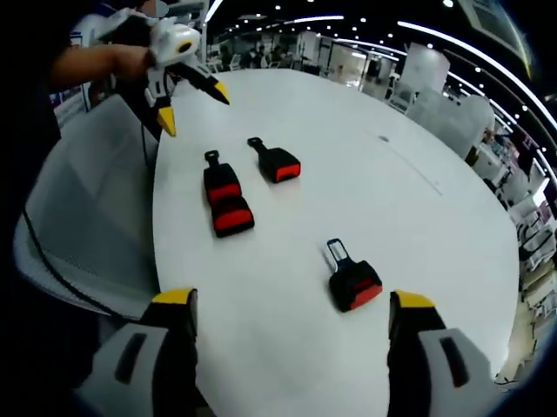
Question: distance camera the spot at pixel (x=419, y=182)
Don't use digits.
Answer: thirty-five centimetres

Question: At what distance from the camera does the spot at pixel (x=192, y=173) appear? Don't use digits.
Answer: thirty centimetres

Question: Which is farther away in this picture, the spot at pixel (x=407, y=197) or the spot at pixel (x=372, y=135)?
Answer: the spot at pixel (x=372, y=135)

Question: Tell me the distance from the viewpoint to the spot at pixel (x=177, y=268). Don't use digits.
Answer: nineteen centimetres

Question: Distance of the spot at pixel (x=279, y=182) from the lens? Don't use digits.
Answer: thirty centimetres

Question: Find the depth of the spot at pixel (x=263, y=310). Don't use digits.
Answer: seventeen centimetres

